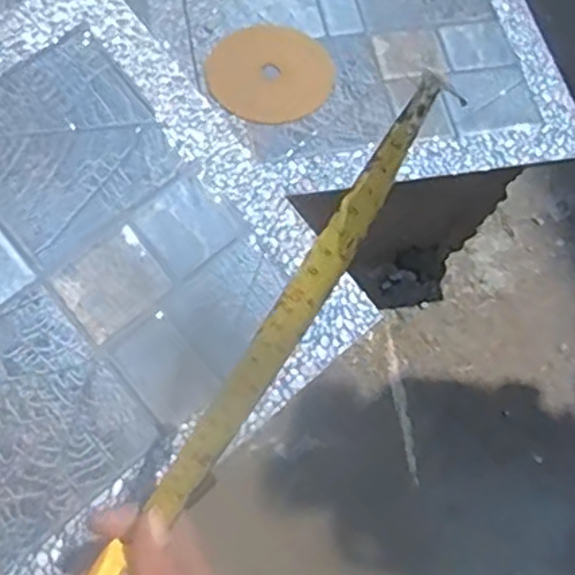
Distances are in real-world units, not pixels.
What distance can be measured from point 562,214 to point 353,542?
0.400 meters

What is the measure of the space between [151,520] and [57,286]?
0.151 m

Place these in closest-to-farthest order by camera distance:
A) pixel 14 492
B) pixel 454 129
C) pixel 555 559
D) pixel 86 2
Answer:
pixel 14 492
pixel 86 2
pixel 454 129
pixel 555 559

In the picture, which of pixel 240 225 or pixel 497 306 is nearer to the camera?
pixel 240 225

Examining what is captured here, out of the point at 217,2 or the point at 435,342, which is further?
the point at 435,342

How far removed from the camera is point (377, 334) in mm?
717

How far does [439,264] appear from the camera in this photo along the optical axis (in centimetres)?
73.9

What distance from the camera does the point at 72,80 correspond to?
460 millimetres

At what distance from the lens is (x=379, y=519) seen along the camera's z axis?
26.18 inches

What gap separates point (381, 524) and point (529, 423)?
0.166m

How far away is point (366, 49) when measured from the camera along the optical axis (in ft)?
2.052

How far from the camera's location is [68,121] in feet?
1.493

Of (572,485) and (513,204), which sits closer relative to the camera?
(572,485)

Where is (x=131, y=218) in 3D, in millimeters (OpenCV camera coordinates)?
(-95, -42, 455)

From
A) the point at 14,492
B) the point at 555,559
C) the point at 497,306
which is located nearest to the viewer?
the point at 14,492

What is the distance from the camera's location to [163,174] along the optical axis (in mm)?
464

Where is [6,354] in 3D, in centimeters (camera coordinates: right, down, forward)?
(-15.9, 3.7, 42.6)

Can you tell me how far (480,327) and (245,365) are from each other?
463mm

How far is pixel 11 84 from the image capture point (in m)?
0.450

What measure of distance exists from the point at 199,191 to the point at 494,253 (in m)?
0.396

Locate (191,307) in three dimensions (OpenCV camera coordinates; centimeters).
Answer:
(-5.8, 1.1, 45.5)

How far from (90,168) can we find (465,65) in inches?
13.21

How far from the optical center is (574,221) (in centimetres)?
80.8
